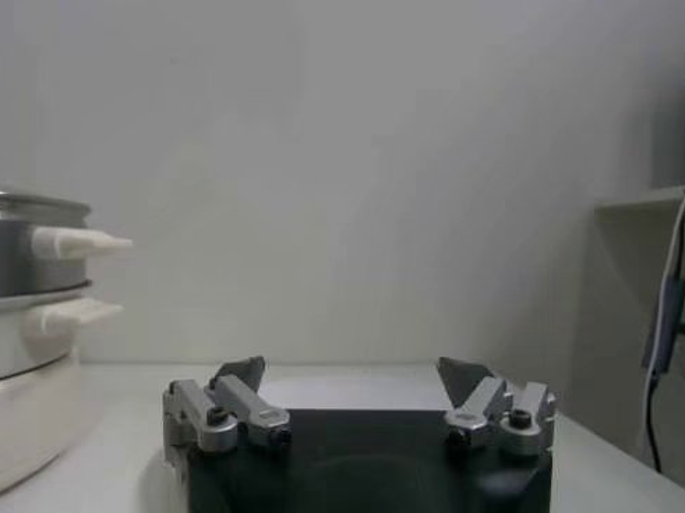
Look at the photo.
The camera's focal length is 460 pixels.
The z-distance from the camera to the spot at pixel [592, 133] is 79.5 cm.
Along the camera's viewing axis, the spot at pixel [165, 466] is 39.5 cm out.
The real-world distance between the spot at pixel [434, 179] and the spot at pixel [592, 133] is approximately 29.5 cm.
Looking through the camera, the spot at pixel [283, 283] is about 72.6 cm away.
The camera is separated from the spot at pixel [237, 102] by 69.9 cm.
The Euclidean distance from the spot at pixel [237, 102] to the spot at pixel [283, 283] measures 29.0 cm.
